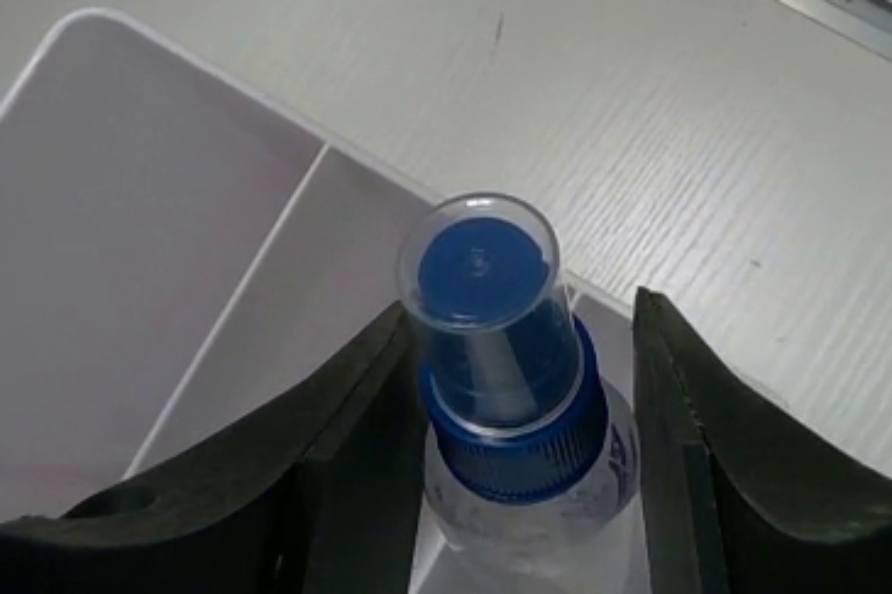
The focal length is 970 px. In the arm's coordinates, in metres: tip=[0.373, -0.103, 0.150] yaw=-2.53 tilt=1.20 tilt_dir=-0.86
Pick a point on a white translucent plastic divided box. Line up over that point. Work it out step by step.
White translucent plastic divided box: at (150, 248)
Where the gripper would land: (535, 319)
Error right in the image ≈ -0.082 m
Error up in the image ≈ 0.020 m
Image right, in the arm's axes = (cos(yaw), sin(yaw)) = (cos(-2.53), sin(-2.53)) = (-0.819, -0.574)
Image up, in the arm's axes = (-sin(yaw), cos(yaw)) = (0.574, -0.819)
Move = error right · image right + error up · image up = -0.082 · (-0.819, -0.574) + 0.020 · (0.574, -0.819) = (0.079, 0.031) m
New position = tip + move = (0.373, -0.103) + (0.079, 0.031) = (0.452, -0.072) m
Distance to move = √(0.079² + 0.031²) = 0.085 m
Already lined up (within 0.02 m)? 0.085 ≥ 0.02, so no
